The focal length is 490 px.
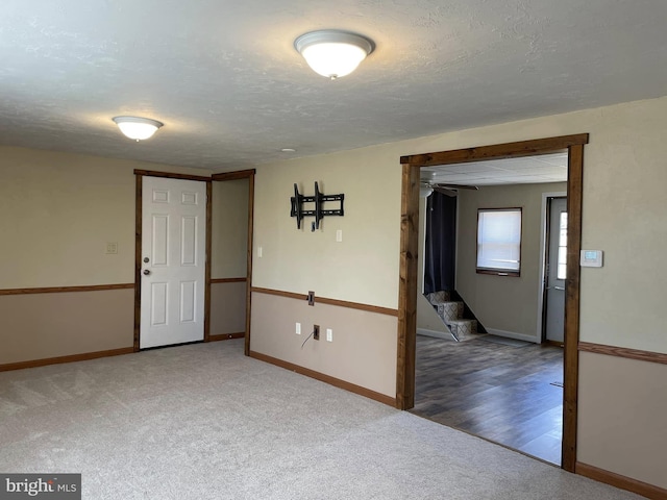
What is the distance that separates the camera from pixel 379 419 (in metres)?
3.77

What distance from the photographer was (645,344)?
2732 mm

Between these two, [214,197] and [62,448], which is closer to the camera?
[62,448]

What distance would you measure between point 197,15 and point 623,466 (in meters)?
3.20

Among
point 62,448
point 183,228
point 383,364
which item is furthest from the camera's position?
point 183,228

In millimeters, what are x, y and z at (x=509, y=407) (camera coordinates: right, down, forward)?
(1494, 1343, 4133)

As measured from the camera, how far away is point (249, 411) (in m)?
3.84

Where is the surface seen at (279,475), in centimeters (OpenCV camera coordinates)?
(-31, 132, 284)

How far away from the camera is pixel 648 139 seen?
2711mm

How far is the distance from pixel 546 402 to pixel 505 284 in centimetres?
311

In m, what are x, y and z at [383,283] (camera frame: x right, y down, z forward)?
(0.43, 0.29, 4.18)

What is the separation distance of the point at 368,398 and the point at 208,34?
324 centimetres

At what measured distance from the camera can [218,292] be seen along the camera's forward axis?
6422 millimetres

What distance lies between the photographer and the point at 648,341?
2723mm

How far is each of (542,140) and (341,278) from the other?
7.08 feet

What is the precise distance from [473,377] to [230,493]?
3.13 m

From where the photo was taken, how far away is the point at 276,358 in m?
5.29

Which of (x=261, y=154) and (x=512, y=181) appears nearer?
(x=261, y=154)

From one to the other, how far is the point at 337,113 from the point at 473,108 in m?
0.86

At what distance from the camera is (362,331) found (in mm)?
4359

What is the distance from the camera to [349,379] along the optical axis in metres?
4.46

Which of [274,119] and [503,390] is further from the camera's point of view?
[503,390]

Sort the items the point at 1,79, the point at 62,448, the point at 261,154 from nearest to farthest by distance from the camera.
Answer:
1. the point at 1,79
2. the point at 62,448
3. the point at 261,154
